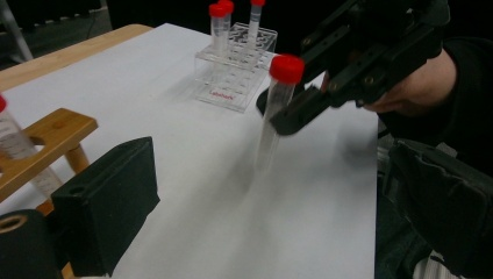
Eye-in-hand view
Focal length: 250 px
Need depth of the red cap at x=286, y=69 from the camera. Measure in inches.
6 inches

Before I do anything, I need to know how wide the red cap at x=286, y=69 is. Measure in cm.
2 centimeters

